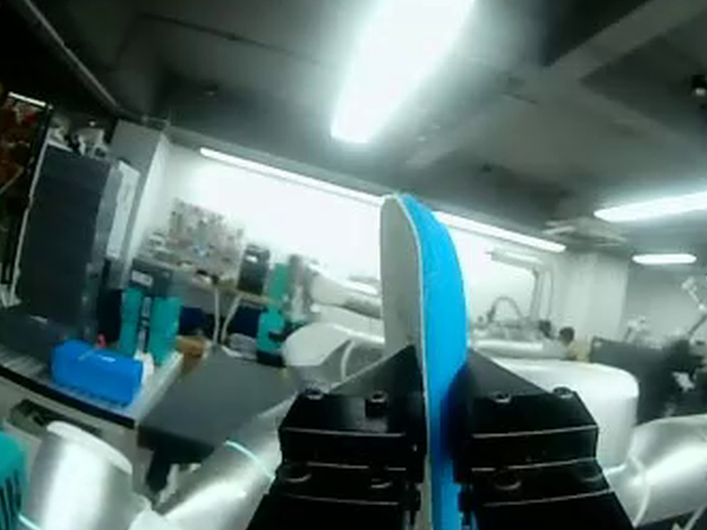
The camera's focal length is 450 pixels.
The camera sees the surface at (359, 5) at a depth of 2.59 m.
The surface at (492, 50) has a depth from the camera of 2.89 m.
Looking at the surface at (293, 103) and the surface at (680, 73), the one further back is the surface at (293, 103).
